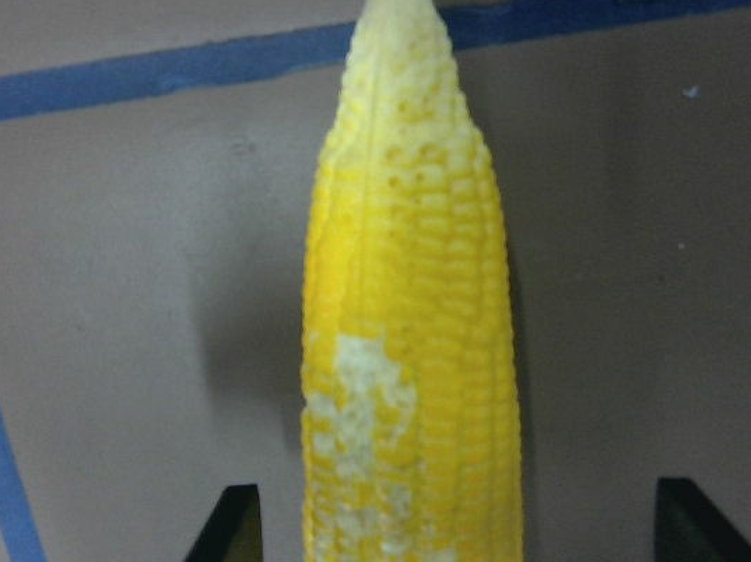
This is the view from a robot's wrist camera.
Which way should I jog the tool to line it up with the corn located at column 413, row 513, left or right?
left
